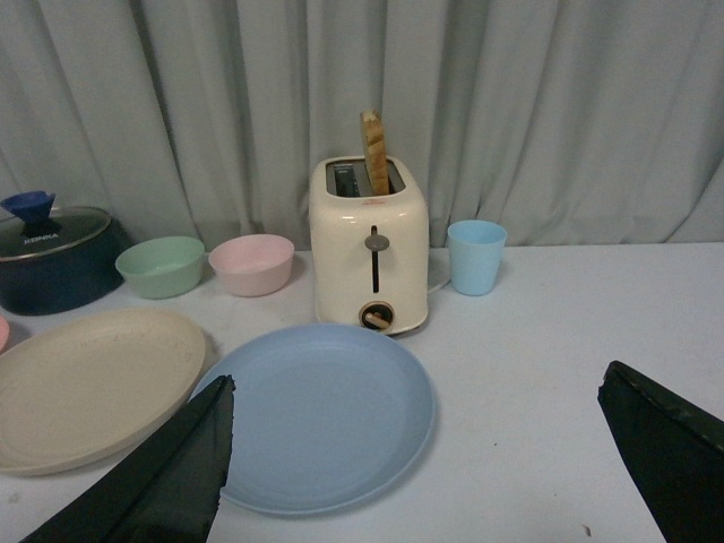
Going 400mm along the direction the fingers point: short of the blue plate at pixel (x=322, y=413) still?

nope

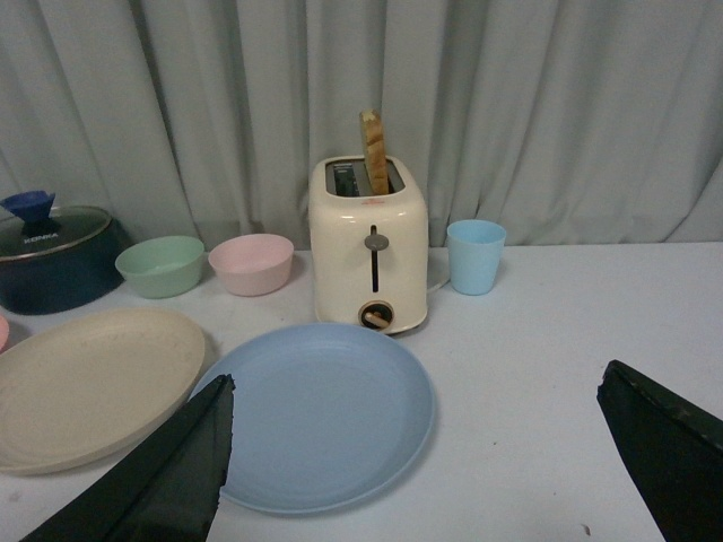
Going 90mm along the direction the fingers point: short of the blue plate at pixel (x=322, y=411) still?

yep

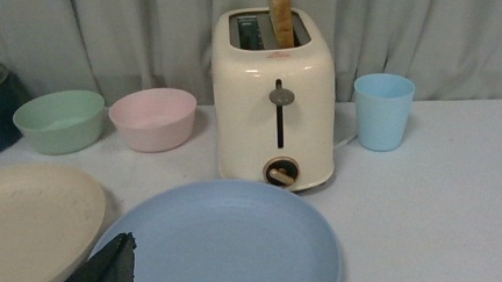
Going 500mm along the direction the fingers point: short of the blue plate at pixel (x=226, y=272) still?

nope

